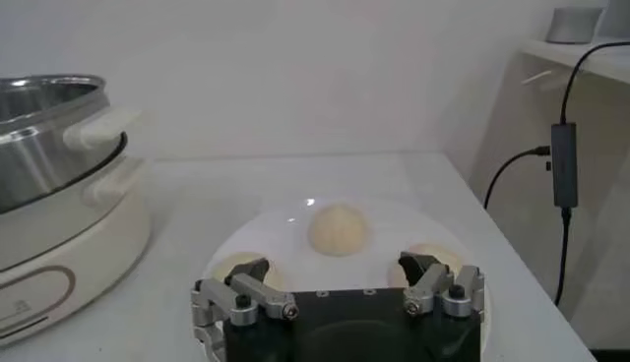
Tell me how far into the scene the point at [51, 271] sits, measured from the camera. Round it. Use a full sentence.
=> Measured from the camera, the point at [51, 271] is 34 cm away.
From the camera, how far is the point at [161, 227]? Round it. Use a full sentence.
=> Seen from the camera, the point at [161, 227] lies at a depth of 52 cm.
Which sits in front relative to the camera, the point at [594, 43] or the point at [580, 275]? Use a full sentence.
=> Checking the point at [594, 43] against the point at [580, 275], the one with less depth is the point at [594, 43].
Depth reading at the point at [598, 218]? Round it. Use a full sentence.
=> The point at [598, 218] appears at a camera distance of 58 cm.
